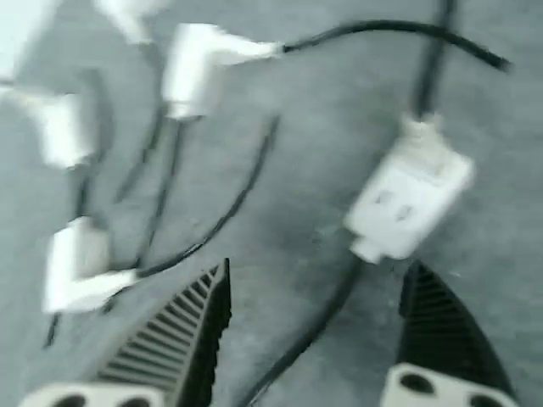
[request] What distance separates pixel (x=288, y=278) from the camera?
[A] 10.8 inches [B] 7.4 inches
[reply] B
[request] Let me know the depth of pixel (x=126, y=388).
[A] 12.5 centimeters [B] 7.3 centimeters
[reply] B
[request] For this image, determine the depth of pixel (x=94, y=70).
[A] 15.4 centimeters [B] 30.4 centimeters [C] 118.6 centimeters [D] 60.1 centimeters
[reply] B
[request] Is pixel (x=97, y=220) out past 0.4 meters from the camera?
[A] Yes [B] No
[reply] B
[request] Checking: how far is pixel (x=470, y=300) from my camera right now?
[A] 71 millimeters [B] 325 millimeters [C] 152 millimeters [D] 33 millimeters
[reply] C
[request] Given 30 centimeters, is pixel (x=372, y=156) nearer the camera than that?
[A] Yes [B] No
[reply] A
